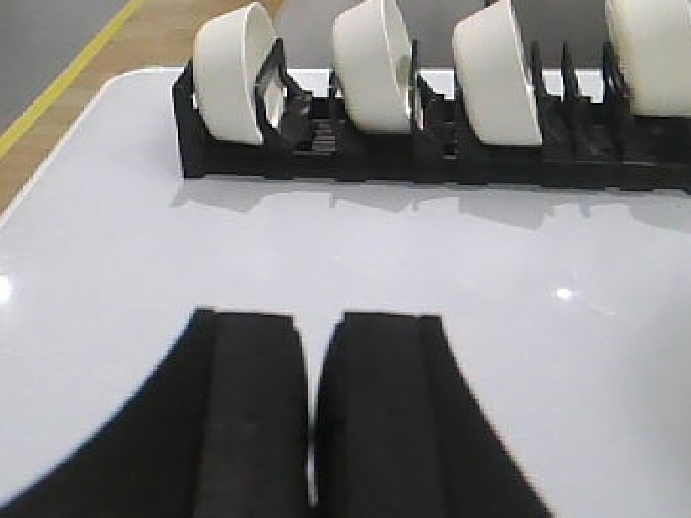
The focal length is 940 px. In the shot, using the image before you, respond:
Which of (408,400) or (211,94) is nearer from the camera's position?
(408,400)

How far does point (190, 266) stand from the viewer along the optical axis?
64.3 cm

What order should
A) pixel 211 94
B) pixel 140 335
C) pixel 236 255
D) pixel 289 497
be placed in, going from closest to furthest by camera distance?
pixel 289 497
pixel 140 335
pixel 236 255
pixel 211 94

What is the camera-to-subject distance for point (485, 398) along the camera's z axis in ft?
1.749

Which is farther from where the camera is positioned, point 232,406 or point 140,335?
point 140,335

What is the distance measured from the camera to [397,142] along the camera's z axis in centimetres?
72.8

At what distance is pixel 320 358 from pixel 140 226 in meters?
0.204

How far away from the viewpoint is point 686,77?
2.173ft

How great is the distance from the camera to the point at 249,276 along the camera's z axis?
634mm

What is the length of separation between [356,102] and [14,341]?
300 mm

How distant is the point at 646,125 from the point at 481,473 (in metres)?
0.671

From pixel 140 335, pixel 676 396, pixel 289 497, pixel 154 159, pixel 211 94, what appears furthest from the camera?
pixel 154 159

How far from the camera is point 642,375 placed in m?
0.545

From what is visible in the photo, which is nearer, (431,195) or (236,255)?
(236,255)

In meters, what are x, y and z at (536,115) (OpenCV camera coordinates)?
(0.141, -0.106, 0.688)

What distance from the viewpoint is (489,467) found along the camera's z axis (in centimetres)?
8.9

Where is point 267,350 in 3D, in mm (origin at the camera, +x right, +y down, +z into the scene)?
(-9, 10, 106)

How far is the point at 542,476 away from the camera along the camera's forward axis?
19.23 inches

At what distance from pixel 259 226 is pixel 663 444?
31.3 cm

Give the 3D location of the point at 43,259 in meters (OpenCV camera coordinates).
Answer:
(-0.212, 0.000, 0.656)

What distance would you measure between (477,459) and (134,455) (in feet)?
0.103

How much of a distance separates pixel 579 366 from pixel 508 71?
227 millimetres

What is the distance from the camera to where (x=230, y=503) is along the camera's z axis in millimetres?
82
